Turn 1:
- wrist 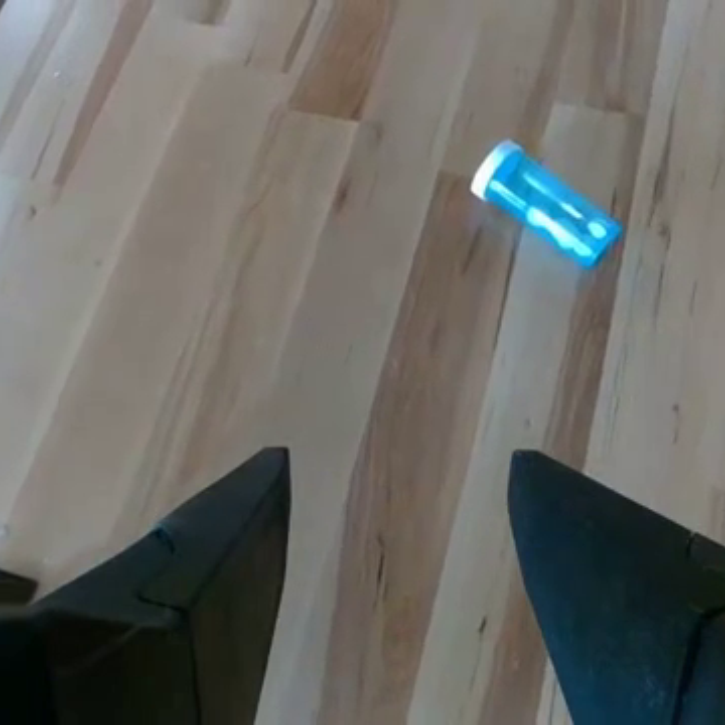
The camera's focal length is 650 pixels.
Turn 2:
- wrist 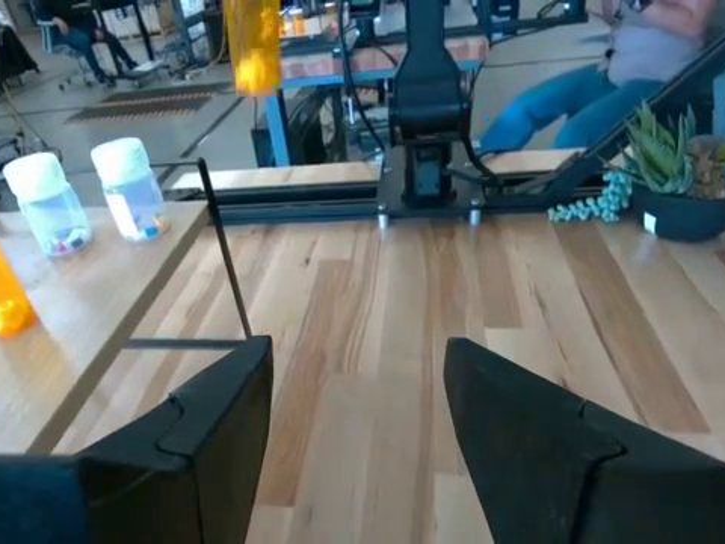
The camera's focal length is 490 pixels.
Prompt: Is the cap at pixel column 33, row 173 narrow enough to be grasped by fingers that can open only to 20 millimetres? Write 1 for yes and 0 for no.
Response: 0

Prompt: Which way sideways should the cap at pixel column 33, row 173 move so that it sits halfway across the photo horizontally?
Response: Right

